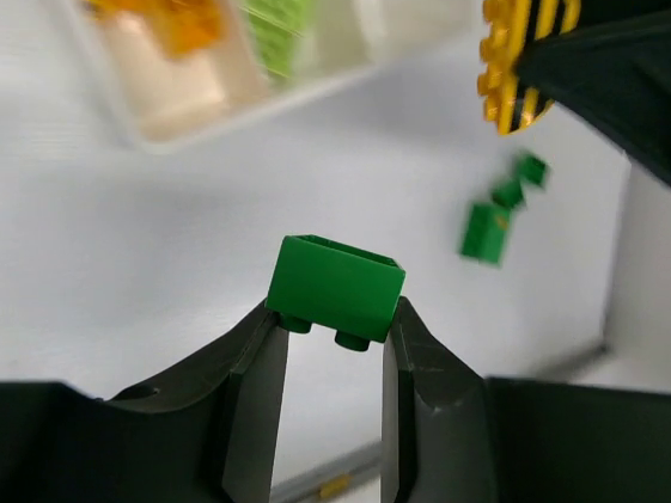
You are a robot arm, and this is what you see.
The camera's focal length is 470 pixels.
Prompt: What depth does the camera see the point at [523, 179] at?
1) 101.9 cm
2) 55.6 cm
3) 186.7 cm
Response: 2) 55.6 cm

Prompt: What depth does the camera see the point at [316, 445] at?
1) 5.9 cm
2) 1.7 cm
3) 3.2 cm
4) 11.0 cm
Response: 3) 3.2 cm

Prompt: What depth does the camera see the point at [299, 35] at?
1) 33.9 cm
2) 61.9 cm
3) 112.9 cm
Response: 1) 33.9 cm

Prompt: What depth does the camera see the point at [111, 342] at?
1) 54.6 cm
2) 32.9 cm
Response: 2) 32.9 cm

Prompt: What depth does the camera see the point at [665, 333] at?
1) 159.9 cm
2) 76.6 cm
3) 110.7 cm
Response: 2) 76.6 cm

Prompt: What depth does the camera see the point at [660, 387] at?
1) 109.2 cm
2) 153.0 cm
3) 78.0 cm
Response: 3) 78.0 cm

